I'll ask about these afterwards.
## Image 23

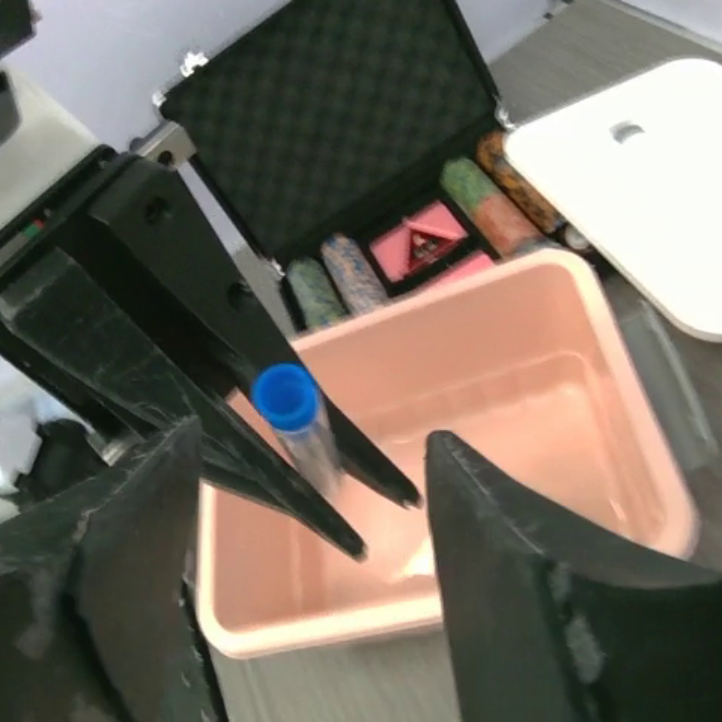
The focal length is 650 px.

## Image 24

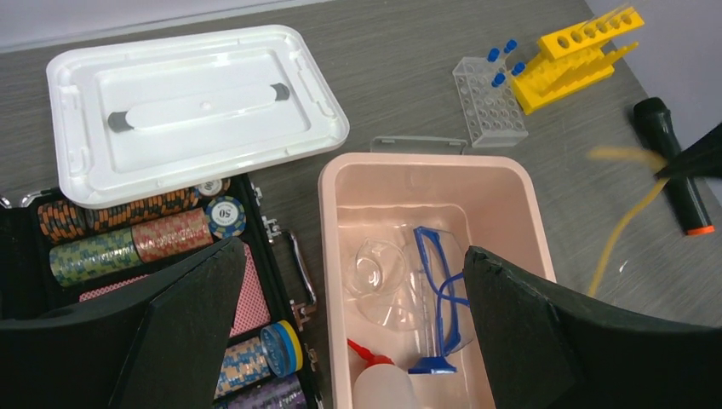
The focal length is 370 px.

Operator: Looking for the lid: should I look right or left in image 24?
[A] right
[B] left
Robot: [B] left
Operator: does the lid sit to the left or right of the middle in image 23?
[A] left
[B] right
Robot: [B] right
